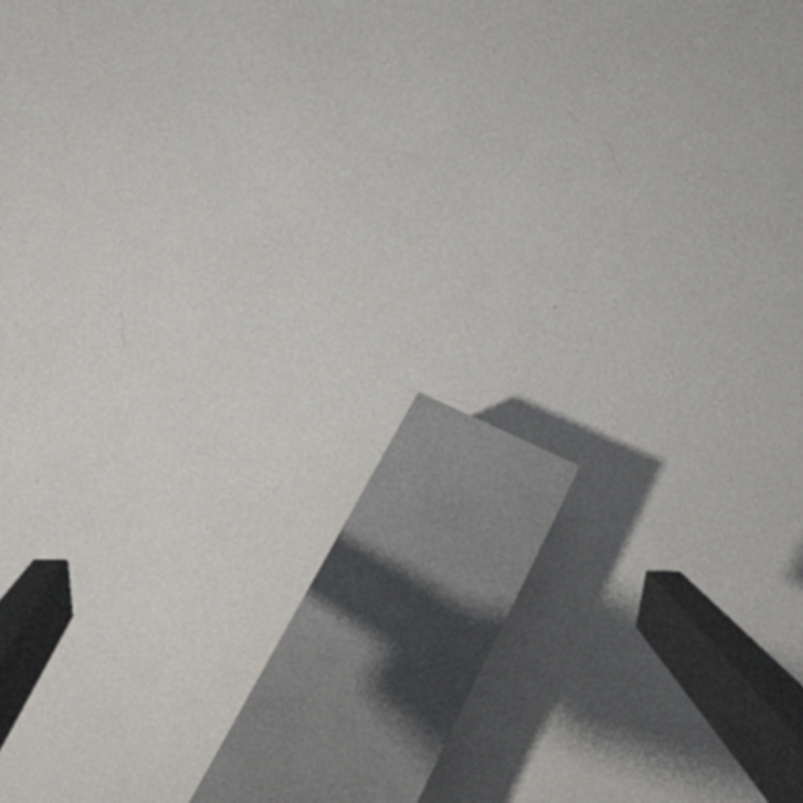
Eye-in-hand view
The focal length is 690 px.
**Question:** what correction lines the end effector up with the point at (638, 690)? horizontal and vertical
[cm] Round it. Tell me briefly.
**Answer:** The offset is 7 centimetres right and 5 centimetres down.

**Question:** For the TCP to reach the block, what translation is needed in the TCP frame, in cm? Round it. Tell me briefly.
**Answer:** It's 1 centimetre right, 2 centimetres down and 3 centimetres forward.

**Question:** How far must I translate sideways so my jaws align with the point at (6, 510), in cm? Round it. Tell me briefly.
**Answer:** Just about 10 centimetres left.

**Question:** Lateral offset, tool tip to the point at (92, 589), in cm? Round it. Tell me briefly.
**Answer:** 7 centimetres left, more or less.

